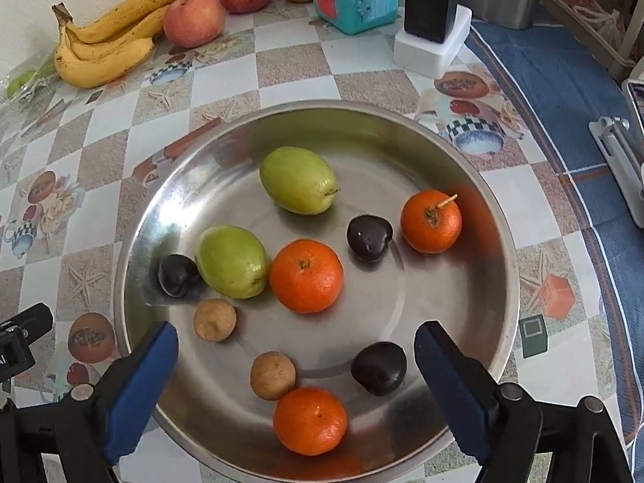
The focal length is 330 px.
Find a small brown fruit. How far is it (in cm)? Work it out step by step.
Pixel: (214, 315)
Endpoints: (215, 298), (215, 341)
Apparent size = 341 - 298 = 43 px
Physical size ≈ 2.5 cm
Depth = focal length · physical size / apparent size = 330 · 2.5 / 43 = 19.2 cm
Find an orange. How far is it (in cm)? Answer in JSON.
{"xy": [311, 421], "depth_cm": 13.8}
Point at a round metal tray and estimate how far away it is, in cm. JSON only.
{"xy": [382, 157], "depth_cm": 21.2}
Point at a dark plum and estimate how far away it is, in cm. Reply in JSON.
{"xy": [379, 368], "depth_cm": 15.0}
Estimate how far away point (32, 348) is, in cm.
21.1
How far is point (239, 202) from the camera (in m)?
0.225
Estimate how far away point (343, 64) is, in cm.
26.9
